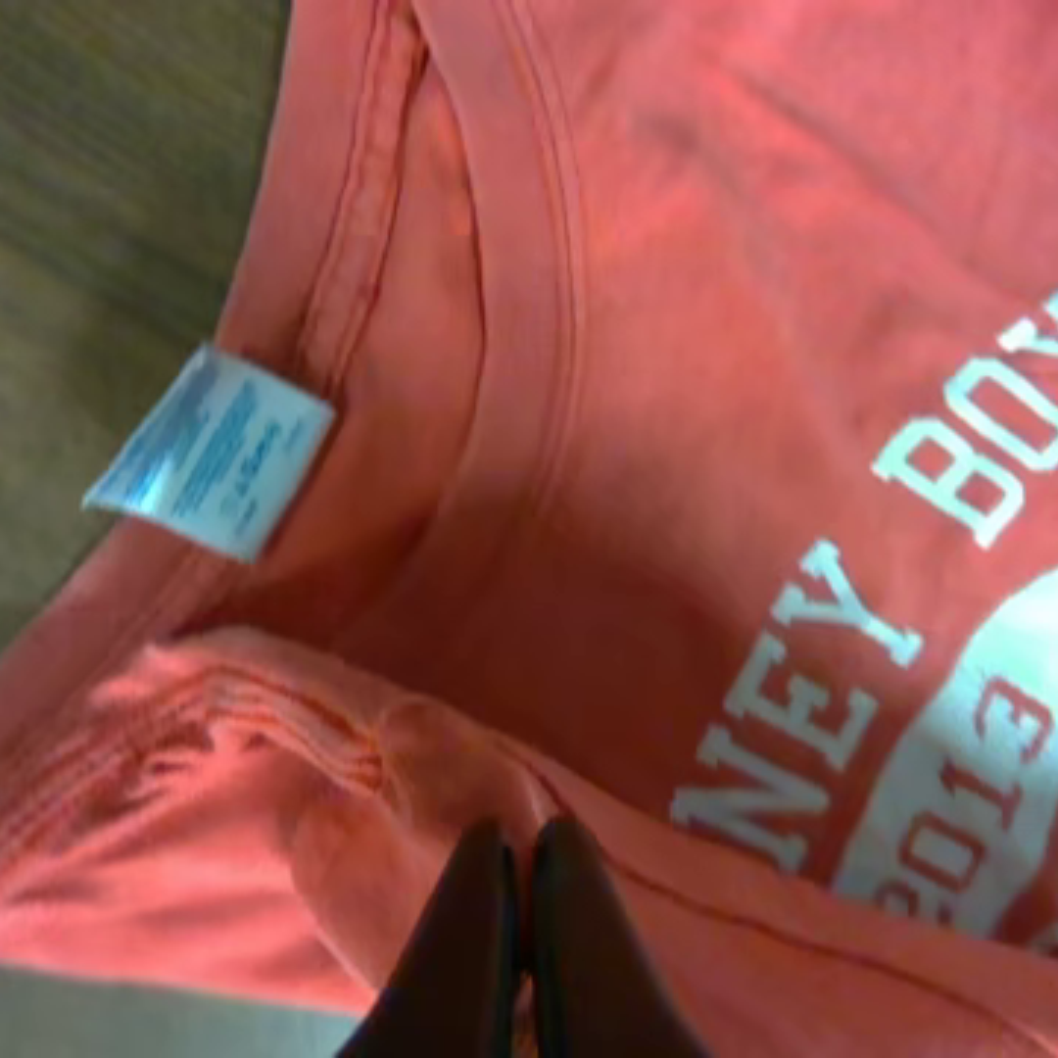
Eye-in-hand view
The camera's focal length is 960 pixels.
Query: If the robot picked up the orange-red fabric at column 874, row 336, which horizontal direction would it need to carry it to reach the white tag?
Result: left
Query: In the robot's view, is the white tag wider than 1.2 cm? Return a boolean.
Result: true
